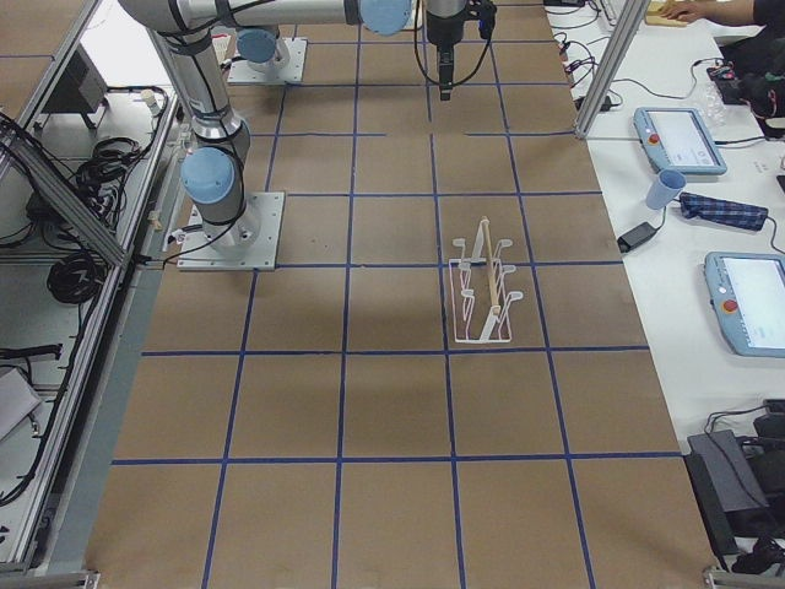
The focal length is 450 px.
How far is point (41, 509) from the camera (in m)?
1.512
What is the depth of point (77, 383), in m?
1.702
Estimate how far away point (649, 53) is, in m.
1.745
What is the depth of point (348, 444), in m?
0.960
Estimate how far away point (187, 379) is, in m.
1.030
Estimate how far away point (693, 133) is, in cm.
148.8
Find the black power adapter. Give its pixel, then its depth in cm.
(627, 242), 127.5 cm
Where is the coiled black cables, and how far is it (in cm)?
(75, 277), 199.3 cm
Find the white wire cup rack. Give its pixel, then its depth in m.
(482, 303), 1.120 m
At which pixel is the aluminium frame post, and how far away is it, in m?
(612, 68), 1.196 m
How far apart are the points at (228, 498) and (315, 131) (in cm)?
105.2
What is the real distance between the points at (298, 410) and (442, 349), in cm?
35.6
